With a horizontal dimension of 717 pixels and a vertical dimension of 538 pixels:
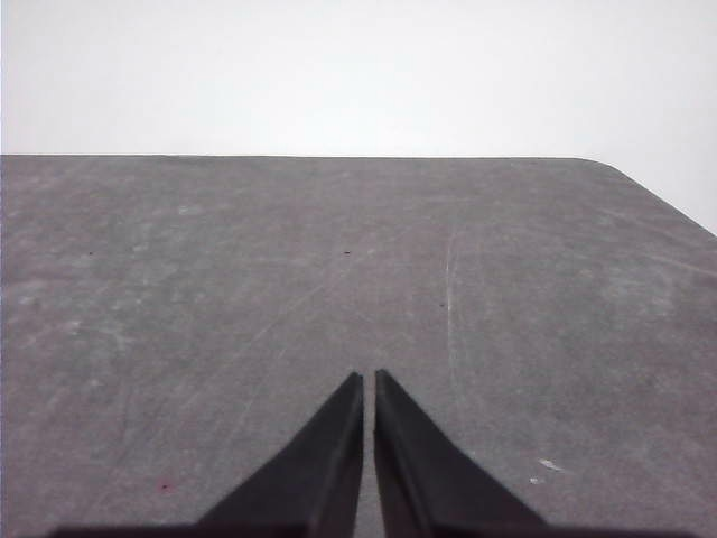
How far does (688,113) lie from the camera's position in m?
0.709

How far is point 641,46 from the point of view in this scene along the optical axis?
26.17 inches

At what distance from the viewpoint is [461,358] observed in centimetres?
33.8

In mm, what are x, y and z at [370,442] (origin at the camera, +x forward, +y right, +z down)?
(116, 0, 40)

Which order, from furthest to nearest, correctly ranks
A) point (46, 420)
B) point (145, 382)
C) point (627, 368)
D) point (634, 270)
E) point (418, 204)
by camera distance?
point (418, 204) > point (634, 270) > point (627, 368) > point (145, 382) > point (46, 420)

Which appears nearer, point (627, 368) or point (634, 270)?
point (627, 368)

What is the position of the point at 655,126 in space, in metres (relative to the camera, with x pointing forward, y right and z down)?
(0.716, 0.405, -0.199)

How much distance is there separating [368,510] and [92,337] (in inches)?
8.81

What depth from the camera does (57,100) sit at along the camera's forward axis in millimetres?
661

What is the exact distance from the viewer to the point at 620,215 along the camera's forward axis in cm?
56.1

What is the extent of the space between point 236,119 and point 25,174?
0.863 feet

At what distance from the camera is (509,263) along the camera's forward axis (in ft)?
1.491

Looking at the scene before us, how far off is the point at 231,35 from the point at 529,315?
0.506 m

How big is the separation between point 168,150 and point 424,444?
2.301 ft

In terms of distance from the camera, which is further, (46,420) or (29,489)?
(46,420)

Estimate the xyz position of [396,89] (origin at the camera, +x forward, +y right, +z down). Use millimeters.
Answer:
(677, 37, -238)

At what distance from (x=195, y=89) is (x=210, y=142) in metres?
0.071

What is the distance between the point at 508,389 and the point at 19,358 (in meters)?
0.309

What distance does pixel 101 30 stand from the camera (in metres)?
0.626

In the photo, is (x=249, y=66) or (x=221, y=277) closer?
(x=221, y=277)

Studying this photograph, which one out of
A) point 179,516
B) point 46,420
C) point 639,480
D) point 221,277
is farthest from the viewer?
point 221,277

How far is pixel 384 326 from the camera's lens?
36.6 cm

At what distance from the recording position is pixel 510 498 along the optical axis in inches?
2.86
